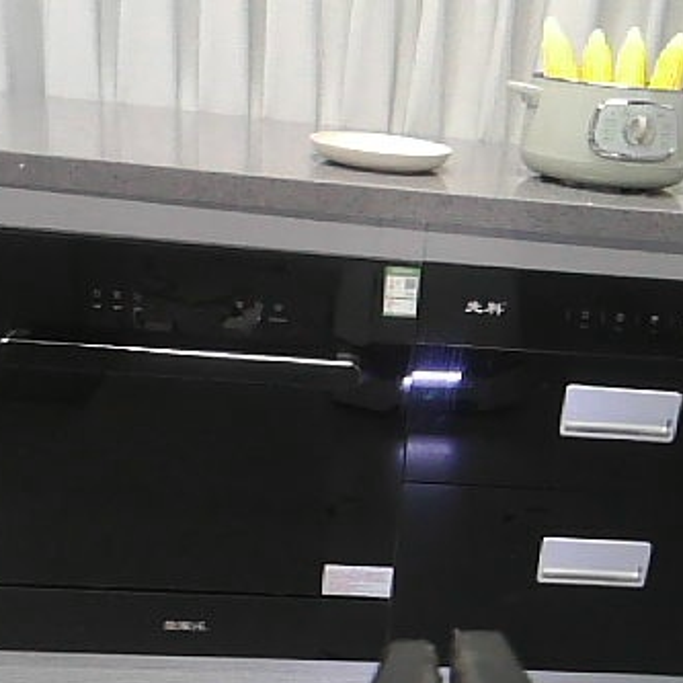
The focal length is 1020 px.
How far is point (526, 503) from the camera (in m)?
1.443
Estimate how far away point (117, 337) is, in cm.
129.5
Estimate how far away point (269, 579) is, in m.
1.455
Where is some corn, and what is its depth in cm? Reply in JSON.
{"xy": [632, 62], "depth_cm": 147.1}
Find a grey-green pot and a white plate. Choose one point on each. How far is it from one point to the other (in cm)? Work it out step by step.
Grey-green pot: pixel (610, 142), depth ≈ 132.5 cm
White plate: pixel (380, 150), depth ≈ 144.0 cm
Difference across the image ≈ 30.6 cm
Depth difference = 144.0 - 132.5 = 11.5 cm
Straight-line distance = sqrt(difference across the image^2 + depth difference^2) = sqrt(30.6^2 + 11.5^2) = 32.7 cm
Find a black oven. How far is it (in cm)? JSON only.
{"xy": [177, 431], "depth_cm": 134.8}
